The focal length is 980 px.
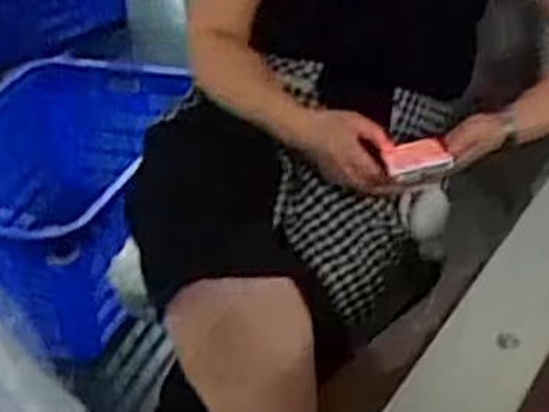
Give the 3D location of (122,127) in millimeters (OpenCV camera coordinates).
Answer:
(-361, -188, 2381)

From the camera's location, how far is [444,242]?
1.266m

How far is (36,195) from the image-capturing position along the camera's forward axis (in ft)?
8.755

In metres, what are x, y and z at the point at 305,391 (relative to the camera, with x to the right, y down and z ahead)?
(0.036, 0.212, 1.117)

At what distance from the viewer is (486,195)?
1279mm

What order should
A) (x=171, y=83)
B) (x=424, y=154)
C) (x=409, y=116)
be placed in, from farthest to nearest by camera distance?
1. (x=171, y=83)
2. (x=409, y=116)
3. (x=424, y=154)

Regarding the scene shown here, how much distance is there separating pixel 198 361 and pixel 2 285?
2.900 feet

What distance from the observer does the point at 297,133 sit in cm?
121.3

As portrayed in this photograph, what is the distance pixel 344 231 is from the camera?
47.79 inches

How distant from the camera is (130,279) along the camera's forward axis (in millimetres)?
1451

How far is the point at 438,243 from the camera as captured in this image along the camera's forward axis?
49.90 inches

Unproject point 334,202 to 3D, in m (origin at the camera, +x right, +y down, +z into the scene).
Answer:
(0.075, -0.004, 1.221)

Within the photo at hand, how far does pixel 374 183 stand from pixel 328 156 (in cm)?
6.7

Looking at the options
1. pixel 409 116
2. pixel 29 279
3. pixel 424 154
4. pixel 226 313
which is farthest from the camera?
pixel 29 279

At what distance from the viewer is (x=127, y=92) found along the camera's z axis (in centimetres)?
234.4

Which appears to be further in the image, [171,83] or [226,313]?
[171,83]

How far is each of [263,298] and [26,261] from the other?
2.957 ft

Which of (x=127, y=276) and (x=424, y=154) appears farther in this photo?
(x=127, y=276)

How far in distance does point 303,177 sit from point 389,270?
164 mm

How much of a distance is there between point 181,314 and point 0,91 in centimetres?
177.7

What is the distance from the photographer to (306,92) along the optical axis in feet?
4.201

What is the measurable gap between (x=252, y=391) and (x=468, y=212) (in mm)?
387

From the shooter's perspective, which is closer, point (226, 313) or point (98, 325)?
point (226, 313)
